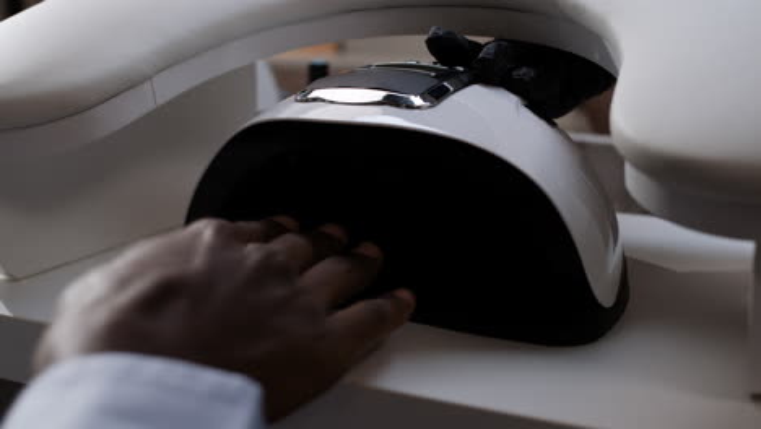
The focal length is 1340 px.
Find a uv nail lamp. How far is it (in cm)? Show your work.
Pixel: (439, 197)
Opposite edges: (254, 122), (625, 275)
Size in pixels = sqrt((625 - 254)^2 + (275 - 122)^2) = 401 px
Actual size: about 18.0 cm
Distance from the camera = focal length * actual size / size in pixels = 1340 * 18.0 / 401 = 60.1 cm
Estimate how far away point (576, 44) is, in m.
0.71
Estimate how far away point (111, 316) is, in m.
0.49
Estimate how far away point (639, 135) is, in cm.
52.4
